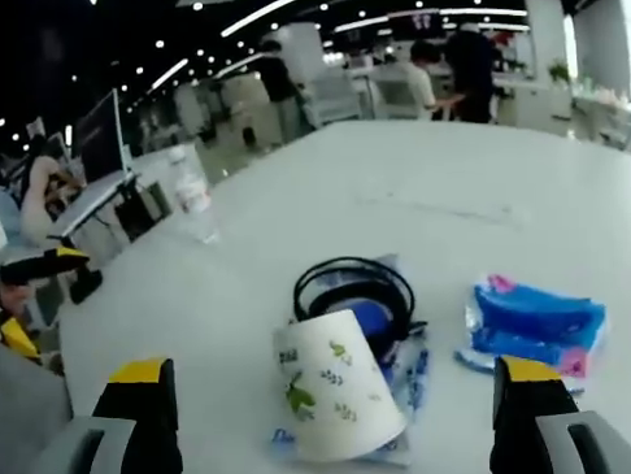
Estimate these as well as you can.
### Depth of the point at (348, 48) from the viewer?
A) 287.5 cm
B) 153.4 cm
A

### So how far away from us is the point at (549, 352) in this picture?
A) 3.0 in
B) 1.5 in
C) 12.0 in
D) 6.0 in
D

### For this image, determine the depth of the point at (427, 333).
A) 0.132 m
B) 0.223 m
B

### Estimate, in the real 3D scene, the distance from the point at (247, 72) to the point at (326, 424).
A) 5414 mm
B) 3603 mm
A

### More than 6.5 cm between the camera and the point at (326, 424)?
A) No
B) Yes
B

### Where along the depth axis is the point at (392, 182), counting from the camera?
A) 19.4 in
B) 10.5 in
A

